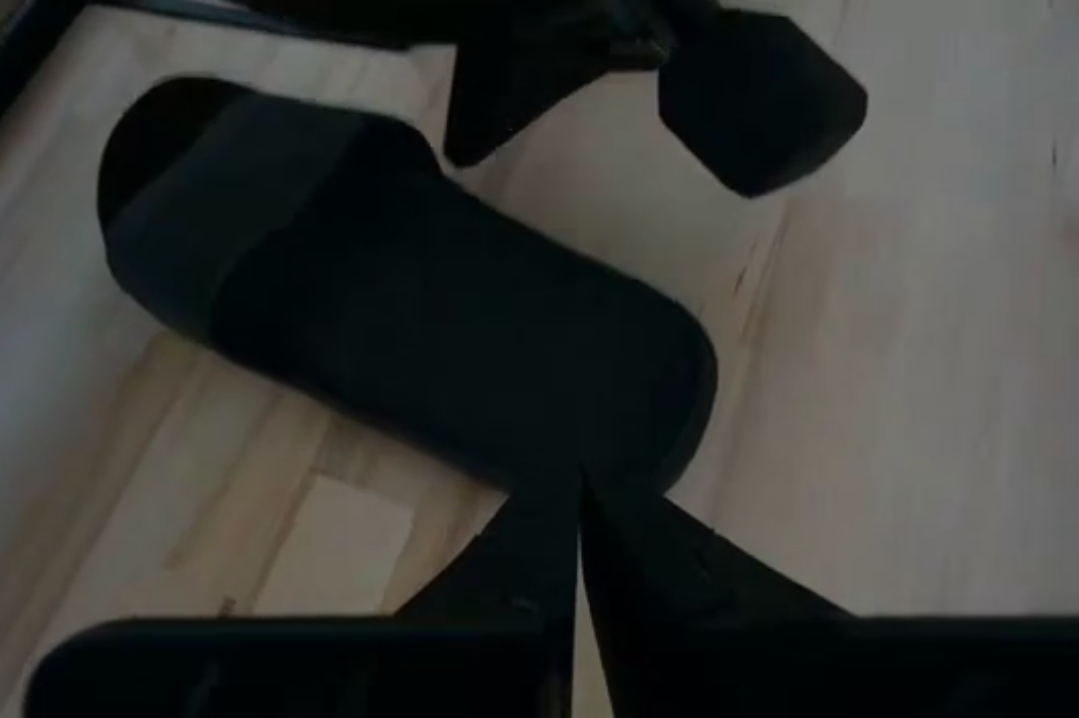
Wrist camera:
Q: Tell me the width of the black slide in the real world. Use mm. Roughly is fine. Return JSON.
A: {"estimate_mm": 96}
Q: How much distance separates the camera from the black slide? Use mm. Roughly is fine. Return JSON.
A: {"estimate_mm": 242}
